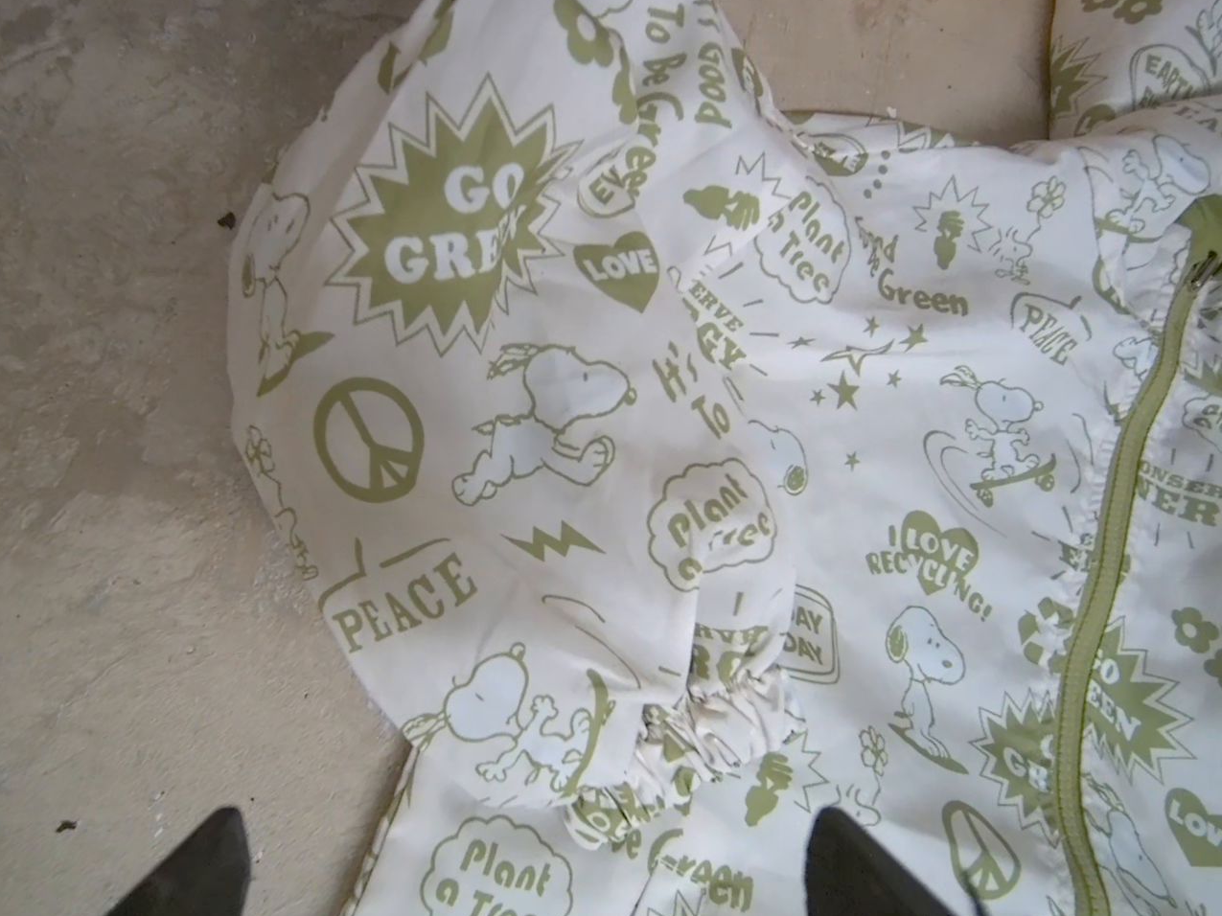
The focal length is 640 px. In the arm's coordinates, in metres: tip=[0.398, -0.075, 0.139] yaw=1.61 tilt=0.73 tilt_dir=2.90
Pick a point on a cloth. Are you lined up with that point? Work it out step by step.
Cloth: at (816, 461)
Spot straight below the gripper: (454, 755)
Gap right in the image ≈ 0.150 m
Gap up in the image ≈ 0.095 m
Image right, in the arm's axes = (cos(yaw), sin(yaw)) = (cos(1.61), sin(1.61)) = (-0.039, 0.999)
Image up, in the arm's axes = (-sin(yaw), cos(yaw)) = (-0.999, -0.039)
Move = gap right * image right + gap up * image up = 0.150 * (-0.039, 0.999) + 0.095 * (-0.999, -0.039) = (-0.101, 0.146) m
Goal = tip + move = (0.398, -0.075) + (-0.101, 0.146) = (0.297, 0.071) m
Length of the move = sqrt((-0.101)^2 + 0.146^2) = 0.178 m
Lined up (within 0.02 m)? 0.178 >= 0.02, so no
